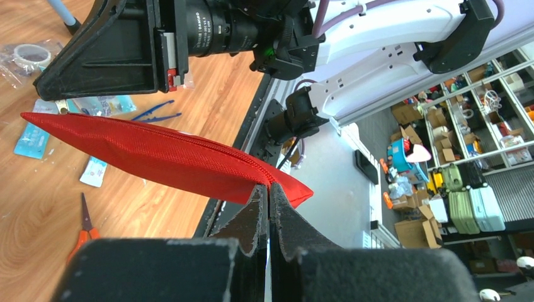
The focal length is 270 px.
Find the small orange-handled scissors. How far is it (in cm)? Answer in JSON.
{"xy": [89, 232], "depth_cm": 31.6}
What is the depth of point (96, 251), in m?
0.033
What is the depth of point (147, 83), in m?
0.235
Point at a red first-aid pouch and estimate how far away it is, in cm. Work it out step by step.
Position in the image: (171, 157)
Opposite edges: (159, 183), (173, 130)
Size in pixels = √((173 - 159)² + (183 - 130)²) = 55 px
Physical size ≈ 3.4 cm
Depth = focal length × physical size / size in pixels = 270 × 3.4 / 55 = 16.7 cm
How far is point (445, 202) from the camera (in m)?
3.647
